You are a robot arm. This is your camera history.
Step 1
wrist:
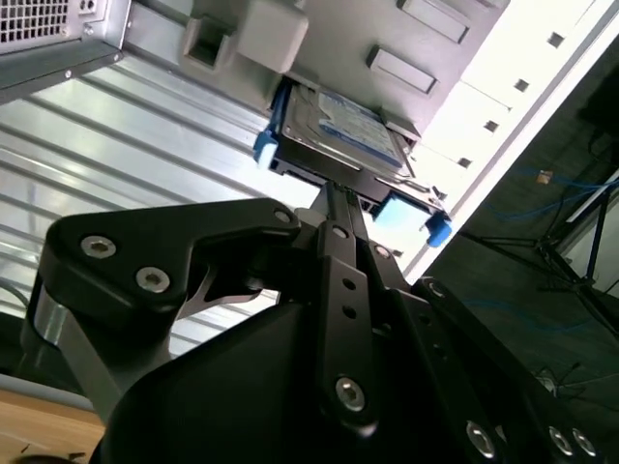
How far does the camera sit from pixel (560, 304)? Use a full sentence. The camera sees pixel (560, 304) at a depth of 154.7 centimeters.
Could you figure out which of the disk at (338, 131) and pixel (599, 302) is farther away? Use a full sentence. Comparing how far the disk at (338, 131) and pixel (599, 302) are from the camera, the farther is pixel (599, 302).
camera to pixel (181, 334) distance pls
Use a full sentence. Pixel (181, 334) is at a depth of 49.6 centimeters.
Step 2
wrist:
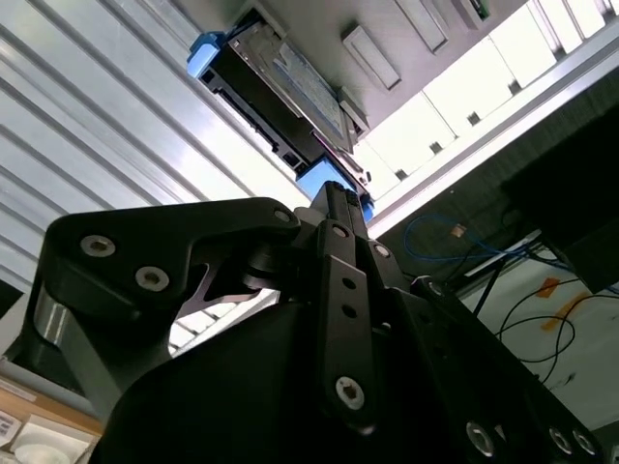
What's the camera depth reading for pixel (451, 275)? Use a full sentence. The distance between the lens and pixel (451, 275) is 144.0 centimeters.
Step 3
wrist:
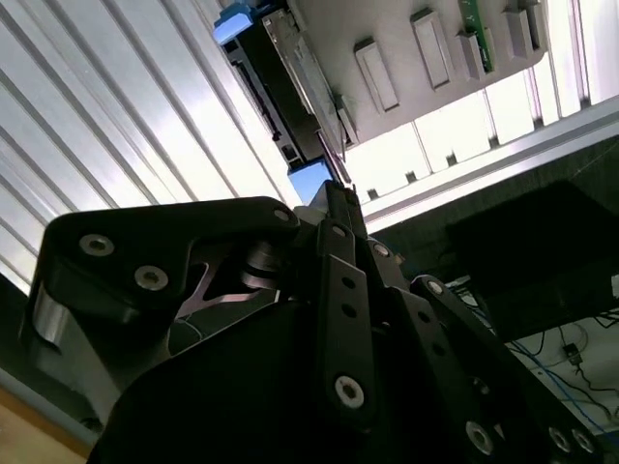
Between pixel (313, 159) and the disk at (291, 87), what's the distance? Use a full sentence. The segment joining pixel (313, 159) and the disk at (291, 87) has a length of 3.6 centimeters.
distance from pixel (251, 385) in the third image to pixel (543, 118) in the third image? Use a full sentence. The distance of pixel (251, 385) in the third image from pixel (543, 118) in the third image is about 36.6 centimeters.
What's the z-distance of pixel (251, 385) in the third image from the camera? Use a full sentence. Pixel (251, 385) in the third image has a depth from the camera of 6.6 centimeters.
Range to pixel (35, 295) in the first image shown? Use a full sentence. Relative to the camera, pixel (35, 295) in the first image shown sits at a depth of 7.8 centimeters.
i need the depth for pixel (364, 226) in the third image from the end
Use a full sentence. The range from the camera to pixel (364, 226) in the third image from the end is 14.0 centimeters.
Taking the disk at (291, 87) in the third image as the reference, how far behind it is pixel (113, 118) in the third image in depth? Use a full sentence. Pixel (113, 118) in the third image sits deeper in the scene than the disk at (291, 87) in the third image, by 16.3 centimeters.
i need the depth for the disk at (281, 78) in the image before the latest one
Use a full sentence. The disk at (281, 78) in the image before the latest one sits 19.6 centimeters from the camera.
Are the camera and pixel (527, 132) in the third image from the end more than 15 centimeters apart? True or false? true
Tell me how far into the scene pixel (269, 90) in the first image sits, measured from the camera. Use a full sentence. Relative to the camera, pixel (269, 90) in the first image sits at a depth of 32.6 centimeters.
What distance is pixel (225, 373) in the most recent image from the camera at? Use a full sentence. By my estimate, pixel (225, 373) in the most recent image is 6.6 centimeters from the camera.
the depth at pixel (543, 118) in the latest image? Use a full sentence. The camera is separated from pixel (543, 118) in the latest image by 33.3 centimeters.
